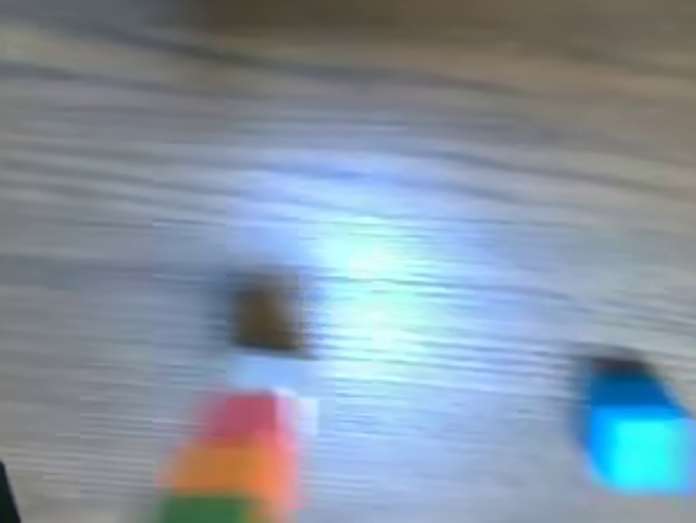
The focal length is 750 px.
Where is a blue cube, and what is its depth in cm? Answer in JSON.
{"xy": [642, 430], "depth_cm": 22.8}
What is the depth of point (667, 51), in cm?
22.3
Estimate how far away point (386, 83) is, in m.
0.227
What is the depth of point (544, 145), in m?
0.230
